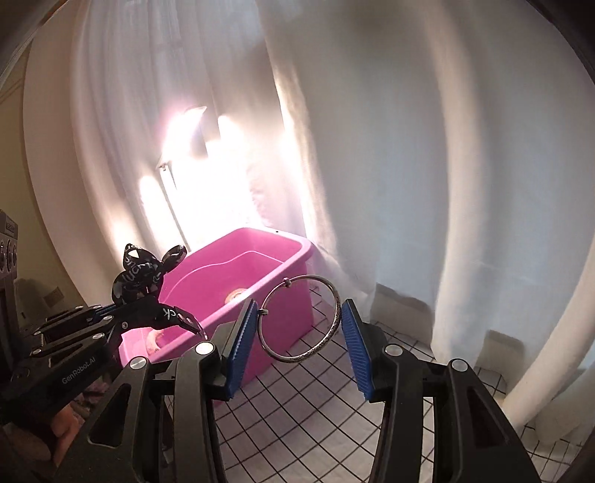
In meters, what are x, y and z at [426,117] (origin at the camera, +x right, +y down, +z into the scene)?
(0.147, -0.156, 0.198)

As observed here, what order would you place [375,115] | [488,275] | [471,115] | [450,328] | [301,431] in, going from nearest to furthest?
[471,115]
[488,275]
[450,328]
[375,115]
[301,431]

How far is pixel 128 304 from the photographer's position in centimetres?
13.6

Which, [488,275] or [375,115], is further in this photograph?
[375,115]

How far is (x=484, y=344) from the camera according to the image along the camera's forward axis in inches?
9.59

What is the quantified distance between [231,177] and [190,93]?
0.950ft

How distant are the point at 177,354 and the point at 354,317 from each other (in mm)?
238

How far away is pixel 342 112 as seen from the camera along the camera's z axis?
0.722 ft

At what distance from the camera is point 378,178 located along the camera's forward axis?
0.983 feet

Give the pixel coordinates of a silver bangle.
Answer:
[334,320]

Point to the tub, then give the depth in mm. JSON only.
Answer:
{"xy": [283, 297], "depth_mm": 356}

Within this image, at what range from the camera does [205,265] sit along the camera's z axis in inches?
19.19

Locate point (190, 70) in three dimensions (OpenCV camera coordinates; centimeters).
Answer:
(-28.1, -48.0, 40.4)

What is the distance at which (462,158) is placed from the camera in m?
0.141

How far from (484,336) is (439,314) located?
7.3cm

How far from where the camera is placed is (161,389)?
0.060 m

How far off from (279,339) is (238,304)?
143 millimetres

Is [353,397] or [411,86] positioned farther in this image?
[353,397]

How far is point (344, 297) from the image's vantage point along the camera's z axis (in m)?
0.367
